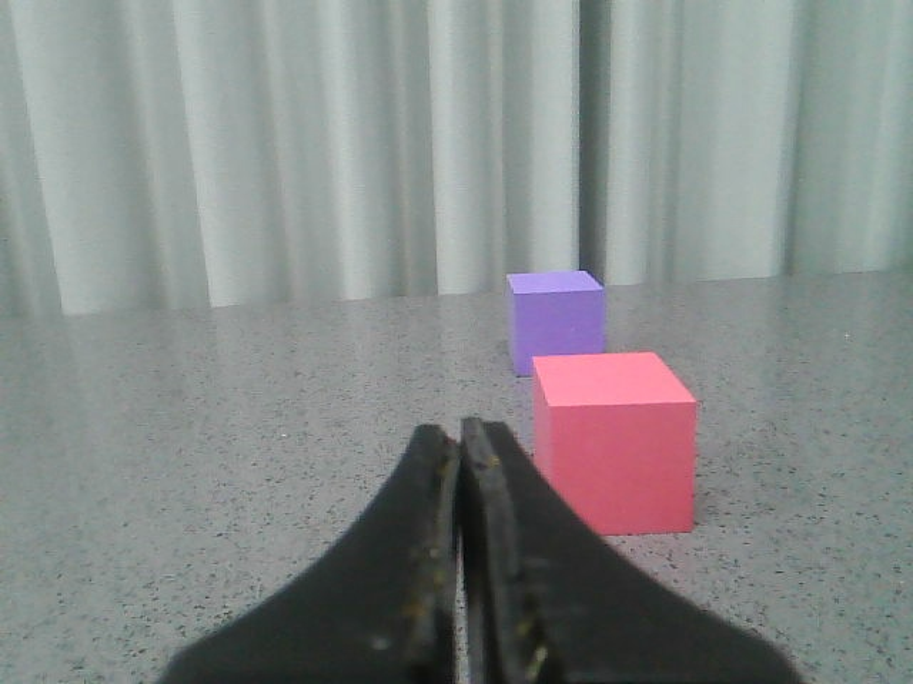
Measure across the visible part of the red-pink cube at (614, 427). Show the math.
Physical size ≈ 8.2 cm
Edge pixels: (614, 354), (614, 533)
Size in the image = 533 - 354 = 179 px
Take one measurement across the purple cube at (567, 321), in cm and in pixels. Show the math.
Physical size ≈ 6.4 cm
Edge pixels: (509, 325), (603, 319)
Size in the image = √((603 - 509)² + (325 - 319)²) = 94 px
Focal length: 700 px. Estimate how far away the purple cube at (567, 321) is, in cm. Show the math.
Distance = focal length · physical size / size in the image = 700 · 6.4 / 94 = 47.7 cm
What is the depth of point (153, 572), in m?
0.29
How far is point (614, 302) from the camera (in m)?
0.66
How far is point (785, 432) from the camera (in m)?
0.39
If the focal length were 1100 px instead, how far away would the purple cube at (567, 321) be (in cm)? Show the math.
Distance = focal length · physical size / size in the image = 1100 · 6.4 / 94 = 74.9 cm
